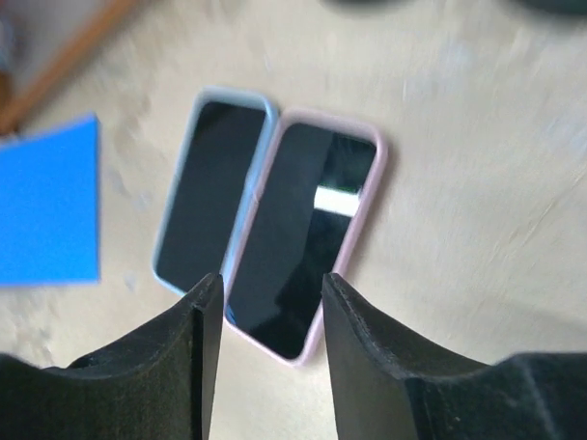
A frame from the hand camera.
To reach the lavender case at x=213, y=94, does the pink-cased phone at x=316, y=118 need to go left or right, judging by the image? Answer: left
Does a forward move of 40 centimetres leave the gripper's fingertips short of the lavender case at x=213, y=94? (yes/no) Answer: no
